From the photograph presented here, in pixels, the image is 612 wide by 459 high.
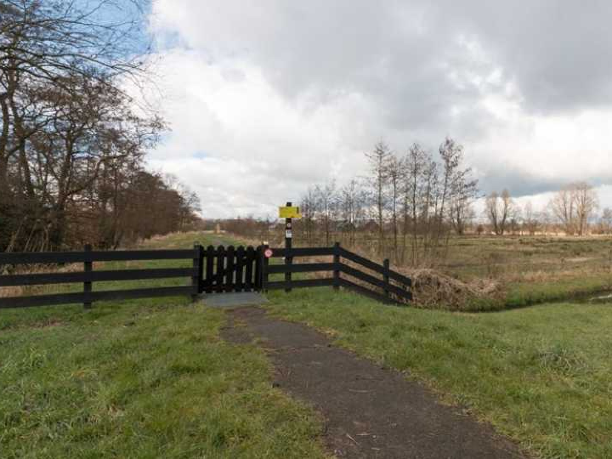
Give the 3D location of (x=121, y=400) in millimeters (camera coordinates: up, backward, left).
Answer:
(-1421, -3176, 1526)

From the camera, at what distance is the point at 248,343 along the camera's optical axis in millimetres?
4826

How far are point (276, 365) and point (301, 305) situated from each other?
300 cm

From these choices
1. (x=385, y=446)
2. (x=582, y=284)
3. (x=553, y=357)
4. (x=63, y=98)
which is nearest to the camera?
(x=385, y=446)

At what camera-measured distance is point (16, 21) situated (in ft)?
21.3

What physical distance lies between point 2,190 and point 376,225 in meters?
13.4

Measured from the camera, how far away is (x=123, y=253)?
7.34 meters

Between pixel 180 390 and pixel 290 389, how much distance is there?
3.17 feet

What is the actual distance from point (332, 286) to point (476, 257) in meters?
16.1

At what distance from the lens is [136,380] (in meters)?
3.50

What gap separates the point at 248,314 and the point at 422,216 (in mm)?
11121

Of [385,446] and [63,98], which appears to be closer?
[385,446]

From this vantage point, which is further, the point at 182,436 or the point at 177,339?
the point at 177,339

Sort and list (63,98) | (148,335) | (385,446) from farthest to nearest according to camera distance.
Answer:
(63,98), (148,335), (385,446)

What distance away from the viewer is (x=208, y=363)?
394 cm

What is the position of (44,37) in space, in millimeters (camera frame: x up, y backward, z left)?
(3329, -6693, 4503)

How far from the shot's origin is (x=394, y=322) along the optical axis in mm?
5483

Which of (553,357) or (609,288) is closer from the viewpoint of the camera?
(553,357)

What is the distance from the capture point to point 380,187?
632 inches

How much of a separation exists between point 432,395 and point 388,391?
0.40m

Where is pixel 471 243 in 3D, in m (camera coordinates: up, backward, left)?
(-1.49, -37.33, -17.34)

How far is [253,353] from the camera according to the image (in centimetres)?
437

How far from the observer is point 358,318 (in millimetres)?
5790
